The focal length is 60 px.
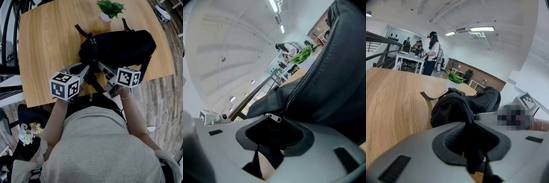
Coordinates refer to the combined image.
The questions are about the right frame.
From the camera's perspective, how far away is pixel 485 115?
130mm

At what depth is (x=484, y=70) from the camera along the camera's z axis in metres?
3.02

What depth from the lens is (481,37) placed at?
2.11 metres

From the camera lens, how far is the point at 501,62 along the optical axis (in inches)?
92.30

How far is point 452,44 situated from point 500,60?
4.62 m

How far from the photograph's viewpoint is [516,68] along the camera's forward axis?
1.86m

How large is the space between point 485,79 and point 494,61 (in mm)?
1075

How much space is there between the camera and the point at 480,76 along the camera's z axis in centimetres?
326.0

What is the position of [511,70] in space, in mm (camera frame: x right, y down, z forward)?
(2435, -1025, 2051)

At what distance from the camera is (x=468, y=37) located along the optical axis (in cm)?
320.3

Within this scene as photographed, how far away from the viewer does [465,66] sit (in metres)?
3.99

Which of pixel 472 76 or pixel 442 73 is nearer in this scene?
pixel 472 76

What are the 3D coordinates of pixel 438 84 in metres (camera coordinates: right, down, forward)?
(-0.170, -0.061, 0.526)

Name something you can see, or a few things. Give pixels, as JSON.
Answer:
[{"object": "black strap", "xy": [470, 150]}]

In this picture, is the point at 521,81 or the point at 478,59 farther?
the point at 478,59

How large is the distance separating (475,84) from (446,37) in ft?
15.91

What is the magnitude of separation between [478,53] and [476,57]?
321mm

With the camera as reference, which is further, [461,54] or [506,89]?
[461,54]
